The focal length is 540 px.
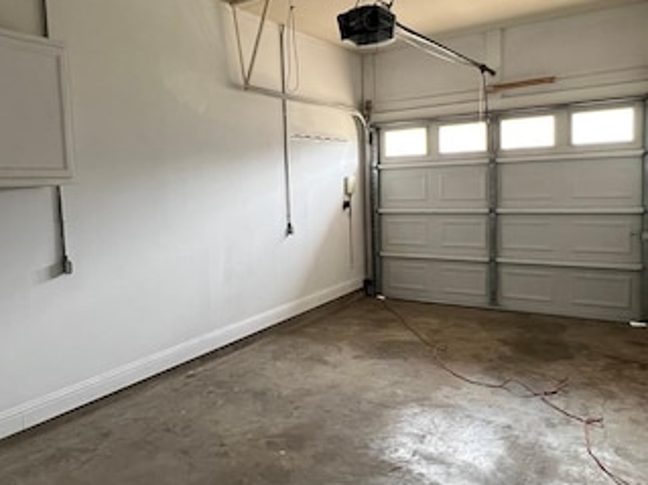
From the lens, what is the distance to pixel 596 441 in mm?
3114

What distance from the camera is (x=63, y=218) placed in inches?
127

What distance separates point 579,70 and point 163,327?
466 centimetres

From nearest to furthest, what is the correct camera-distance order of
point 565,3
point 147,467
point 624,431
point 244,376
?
1. point 147,467
2. point 624,431
3. point 244,376
4. point 565,3

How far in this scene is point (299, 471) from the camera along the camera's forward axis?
2.72m

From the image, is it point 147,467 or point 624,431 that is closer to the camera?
point 147,467

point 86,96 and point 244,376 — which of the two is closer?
point 86,96

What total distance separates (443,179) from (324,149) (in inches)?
56.7

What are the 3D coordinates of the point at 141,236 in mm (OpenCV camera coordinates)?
(-1361, -47, 3805)

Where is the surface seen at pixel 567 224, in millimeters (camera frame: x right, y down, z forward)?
(2419, -196, 5835)

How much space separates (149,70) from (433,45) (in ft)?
9.34

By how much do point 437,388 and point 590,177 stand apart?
307 cm

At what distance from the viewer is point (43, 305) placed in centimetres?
316

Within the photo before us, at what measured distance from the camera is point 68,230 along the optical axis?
10.7ft

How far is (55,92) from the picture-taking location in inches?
111

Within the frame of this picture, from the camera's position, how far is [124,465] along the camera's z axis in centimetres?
273

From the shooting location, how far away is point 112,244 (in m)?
3.59

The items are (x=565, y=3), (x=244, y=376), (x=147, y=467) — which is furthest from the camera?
(x=565, y=3)

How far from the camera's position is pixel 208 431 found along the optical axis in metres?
3.14

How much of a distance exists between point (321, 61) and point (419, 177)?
1774 millimetres

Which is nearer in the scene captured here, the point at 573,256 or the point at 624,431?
the point at 624,431

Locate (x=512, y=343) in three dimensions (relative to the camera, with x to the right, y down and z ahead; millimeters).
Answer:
(1580, 869, 4914)

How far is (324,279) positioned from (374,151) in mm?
1788
